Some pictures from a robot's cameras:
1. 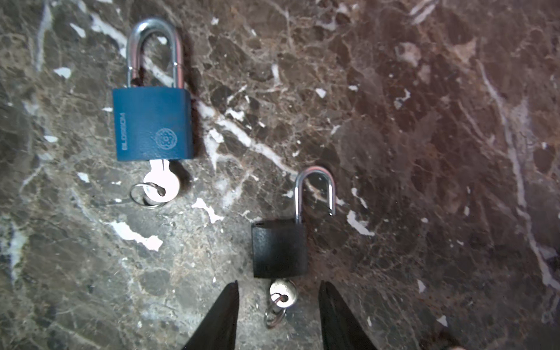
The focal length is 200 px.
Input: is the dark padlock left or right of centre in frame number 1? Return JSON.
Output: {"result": "left"}
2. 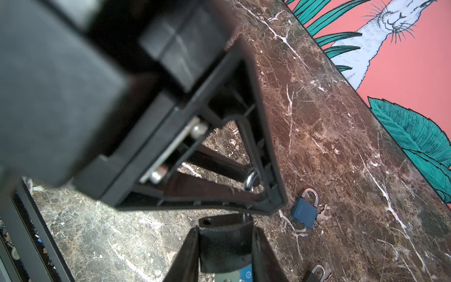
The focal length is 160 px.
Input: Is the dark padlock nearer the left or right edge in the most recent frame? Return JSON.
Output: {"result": "right"}
